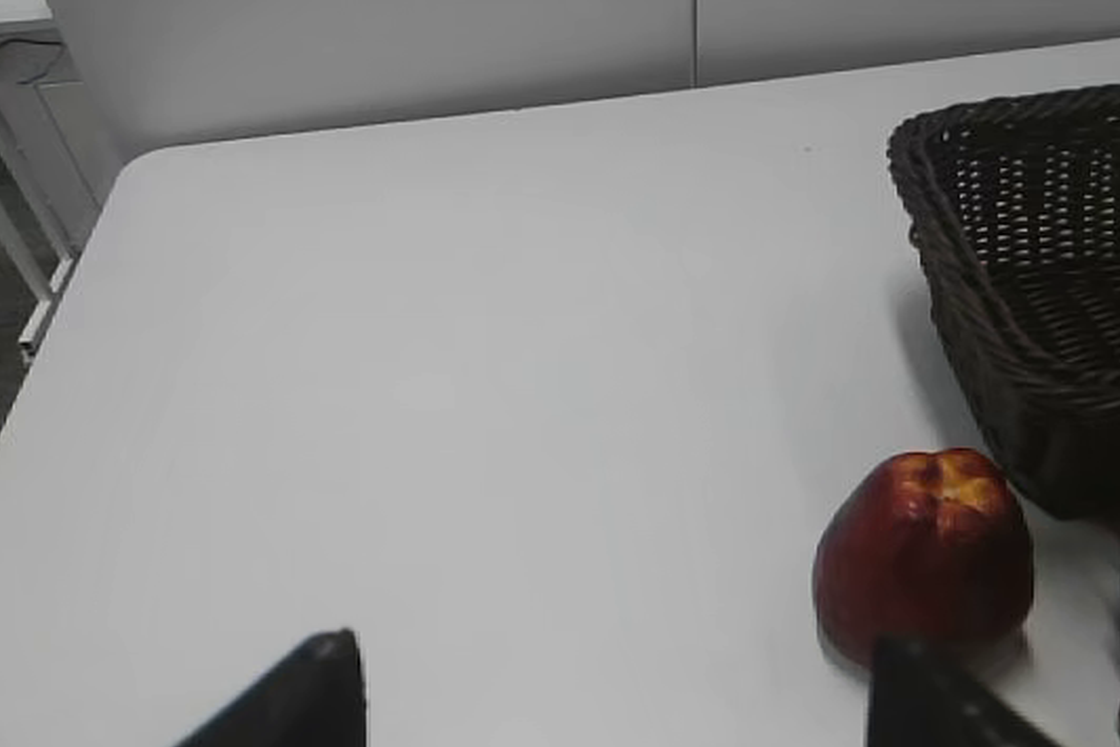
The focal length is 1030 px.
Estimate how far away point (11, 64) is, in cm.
146.0
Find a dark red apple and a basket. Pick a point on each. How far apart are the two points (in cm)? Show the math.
Dark red apple: at (925, 554), depth ≈ 34.8 cm
Basket: at (1001, 369), depth ≈ 37.1 cm
Difference across the image ≈ 7.2 cm
Depth difference = 37.1 - 34.8 = 2.3 cm
Distance = √(difference across the image² + depth difference²) = √(7.2² + 2.3²) = 7.6 cm
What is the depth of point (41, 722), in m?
0.407
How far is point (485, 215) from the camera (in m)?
0.615
